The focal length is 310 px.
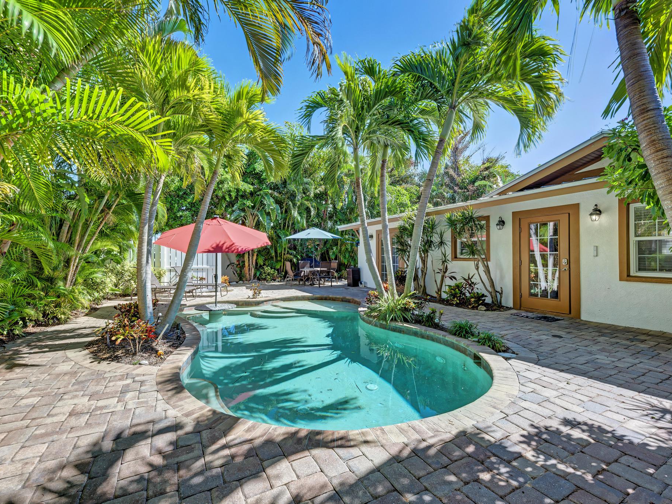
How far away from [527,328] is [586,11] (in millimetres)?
5364

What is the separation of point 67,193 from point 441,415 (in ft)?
28.1

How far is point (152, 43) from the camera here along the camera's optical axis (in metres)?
4.56

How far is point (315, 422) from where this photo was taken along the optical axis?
3635mm

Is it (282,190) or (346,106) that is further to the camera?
(282,190)

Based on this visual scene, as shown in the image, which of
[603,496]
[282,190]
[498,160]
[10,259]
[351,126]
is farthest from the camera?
[498,160]

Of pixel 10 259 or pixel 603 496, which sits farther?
pixel 10 259

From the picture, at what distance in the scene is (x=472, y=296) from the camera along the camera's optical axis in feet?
30.4

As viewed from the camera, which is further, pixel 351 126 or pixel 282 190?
pixel 282 190

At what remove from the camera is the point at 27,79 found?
9.61 ft

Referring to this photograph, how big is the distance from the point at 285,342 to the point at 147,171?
445cm

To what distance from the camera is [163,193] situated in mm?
12813

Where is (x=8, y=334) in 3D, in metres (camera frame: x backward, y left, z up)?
(-5.58, 6.12, -1.54)

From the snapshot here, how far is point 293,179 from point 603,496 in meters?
7.76

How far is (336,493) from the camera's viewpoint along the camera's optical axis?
82.0 inches

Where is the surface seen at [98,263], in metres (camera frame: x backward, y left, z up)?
(-8.79, 6.91, -0.34)

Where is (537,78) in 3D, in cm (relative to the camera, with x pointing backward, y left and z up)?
(-608, -374, 324)

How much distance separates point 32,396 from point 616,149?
6.47 m

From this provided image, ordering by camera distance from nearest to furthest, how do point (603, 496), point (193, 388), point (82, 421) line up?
point (603, 496), point (82, 421), point (193, 388)

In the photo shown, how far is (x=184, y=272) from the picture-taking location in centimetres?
569

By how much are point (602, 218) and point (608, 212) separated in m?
0.16

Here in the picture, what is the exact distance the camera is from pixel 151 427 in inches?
110

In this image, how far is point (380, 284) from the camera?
26.5ft
